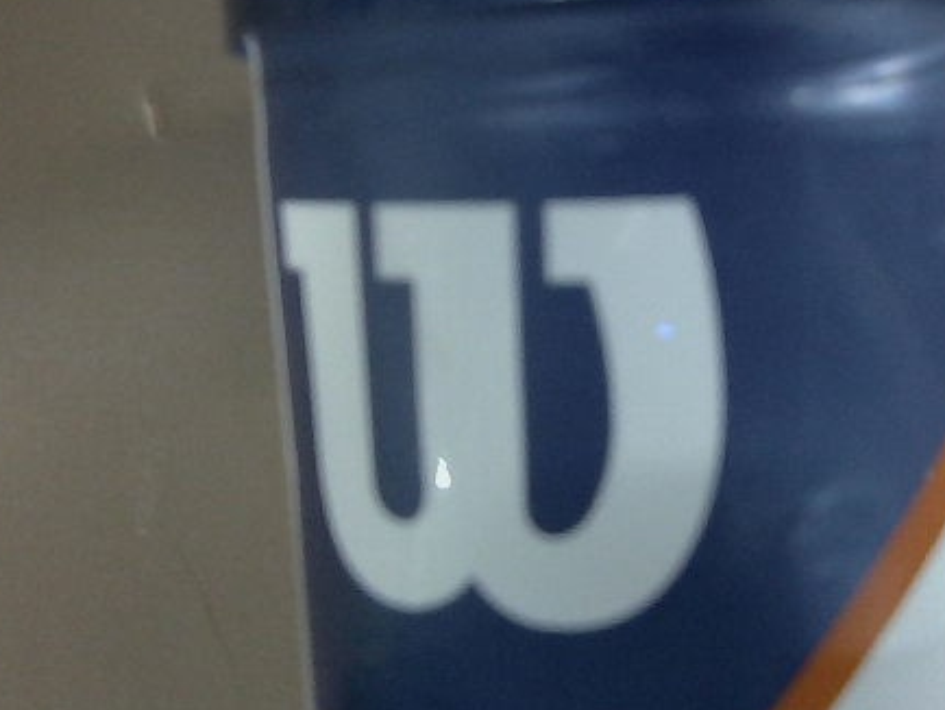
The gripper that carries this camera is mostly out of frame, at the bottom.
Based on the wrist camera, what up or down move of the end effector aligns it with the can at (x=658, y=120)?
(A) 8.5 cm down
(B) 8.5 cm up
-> B
